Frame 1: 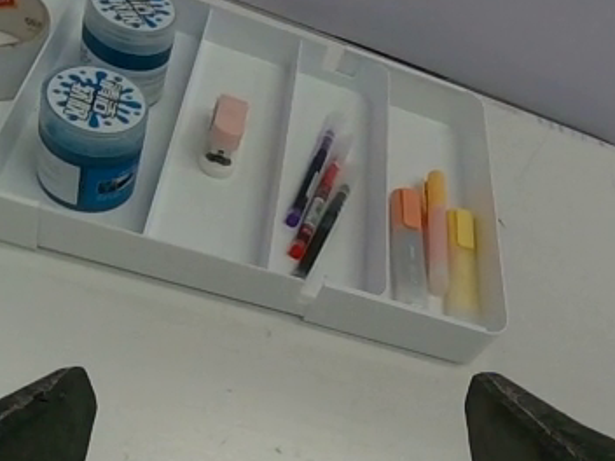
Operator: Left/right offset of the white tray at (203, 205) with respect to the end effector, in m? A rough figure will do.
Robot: left 0.07
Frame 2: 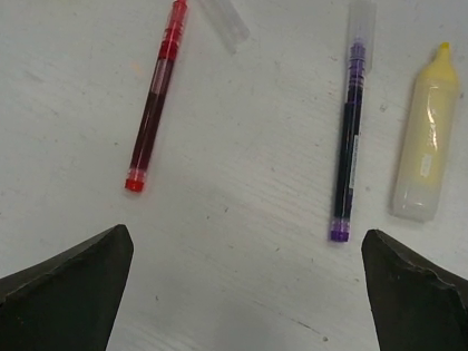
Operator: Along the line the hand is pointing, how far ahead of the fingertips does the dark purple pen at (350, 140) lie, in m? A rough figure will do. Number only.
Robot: 0.09
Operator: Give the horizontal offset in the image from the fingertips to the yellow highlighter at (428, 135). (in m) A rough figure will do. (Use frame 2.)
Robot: right 0.09
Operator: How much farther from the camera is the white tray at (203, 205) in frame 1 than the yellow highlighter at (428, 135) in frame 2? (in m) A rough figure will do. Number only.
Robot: 0.25
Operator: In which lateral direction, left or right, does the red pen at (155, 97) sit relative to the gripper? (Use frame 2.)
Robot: left
